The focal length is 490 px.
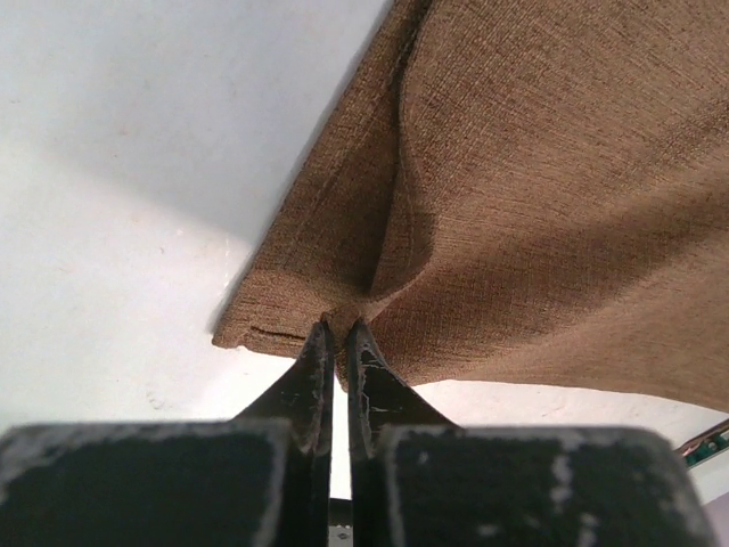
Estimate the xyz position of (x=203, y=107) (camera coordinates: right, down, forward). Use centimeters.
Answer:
(-3.8, -3.9, 11.3)

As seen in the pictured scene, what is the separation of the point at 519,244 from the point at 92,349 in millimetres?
147

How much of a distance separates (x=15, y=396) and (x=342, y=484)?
0.443 feet

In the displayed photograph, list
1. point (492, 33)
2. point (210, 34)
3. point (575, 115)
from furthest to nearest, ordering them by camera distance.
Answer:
point (575, 115)
point (492, 33)
point (210, 34)

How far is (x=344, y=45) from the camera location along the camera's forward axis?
4.49 inches

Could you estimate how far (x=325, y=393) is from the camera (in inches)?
3.66

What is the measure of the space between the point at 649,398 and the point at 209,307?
321 millimetres

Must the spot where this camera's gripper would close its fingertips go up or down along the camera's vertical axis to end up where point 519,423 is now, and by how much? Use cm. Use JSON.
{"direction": "down", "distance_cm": 7.2}

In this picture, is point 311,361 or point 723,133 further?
point 723,133

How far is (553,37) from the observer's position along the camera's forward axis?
0.425 ft

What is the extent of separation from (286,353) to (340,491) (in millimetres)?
112

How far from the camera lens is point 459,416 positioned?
26.6 cm

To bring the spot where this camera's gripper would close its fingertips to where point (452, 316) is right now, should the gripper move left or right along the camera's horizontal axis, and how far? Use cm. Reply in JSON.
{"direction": "right", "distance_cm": 3.8}

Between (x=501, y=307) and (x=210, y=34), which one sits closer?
(x=210, y=34)

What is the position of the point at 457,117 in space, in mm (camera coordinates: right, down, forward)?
(25, -43, 135)

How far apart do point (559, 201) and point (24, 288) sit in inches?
6.50

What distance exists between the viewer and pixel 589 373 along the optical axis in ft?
0.866

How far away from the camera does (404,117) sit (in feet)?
0.426

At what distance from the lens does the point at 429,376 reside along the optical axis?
0.634ft

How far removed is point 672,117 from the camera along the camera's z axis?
15.9 cm

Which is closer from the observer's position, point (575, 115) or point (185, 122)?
point (185, 122)

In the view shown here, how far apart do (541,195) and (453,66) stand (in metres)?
0.059

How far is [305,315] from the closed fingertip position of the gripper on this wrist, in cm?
2.3

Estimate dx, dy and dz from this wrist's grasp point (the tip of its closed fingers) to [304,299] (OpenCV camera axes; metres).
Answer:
(-0.014, -0.010, 0.012)

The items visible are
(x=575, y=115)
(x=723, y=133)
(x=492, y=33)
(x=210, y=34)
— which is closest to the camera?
(x=210, y=34)

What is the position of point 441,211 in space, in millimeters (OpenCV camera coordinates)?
(24, -19, 152)

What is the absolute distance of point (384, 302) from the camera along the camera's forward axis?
0.165 m
